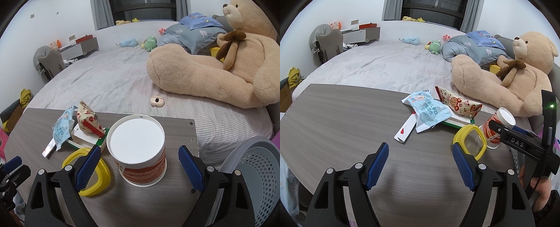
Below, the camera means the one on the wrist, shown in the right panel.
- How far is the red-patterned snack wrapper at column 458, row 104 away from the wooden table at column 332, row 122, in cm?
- 28.2 cm
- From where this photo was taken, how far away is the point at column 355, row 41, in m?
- 0.967 m
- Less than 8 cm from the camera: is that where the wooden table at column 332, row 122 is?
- no
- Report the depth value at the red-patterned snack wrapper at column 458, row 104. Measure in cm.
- 21.0 cm
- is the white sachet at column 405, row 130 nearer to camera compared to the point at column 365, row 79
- yes
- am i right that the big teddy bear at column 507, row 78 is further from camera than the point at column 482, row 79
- yes
